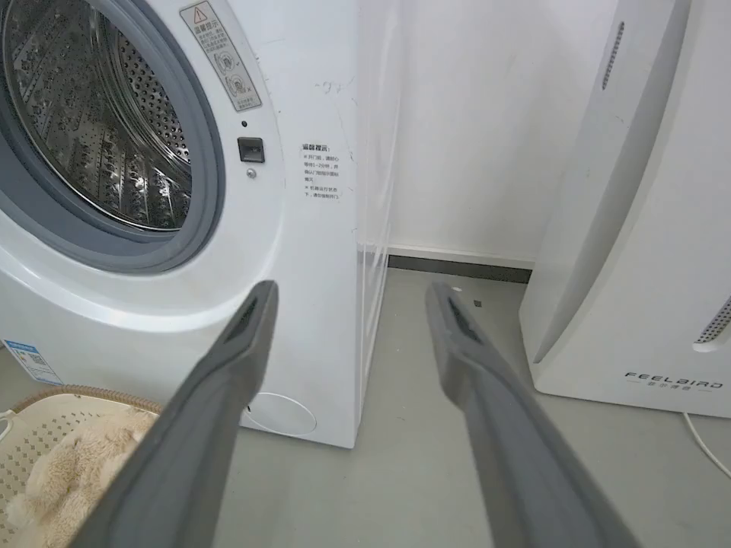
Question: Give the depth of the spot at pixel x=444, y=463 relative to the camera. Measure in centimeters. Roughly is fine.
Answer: 59

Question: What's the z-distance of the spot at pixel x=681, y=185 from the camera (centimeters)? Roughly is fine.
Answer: 42

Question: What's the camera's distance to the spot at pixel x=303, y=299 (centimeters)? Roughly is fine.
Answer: 39

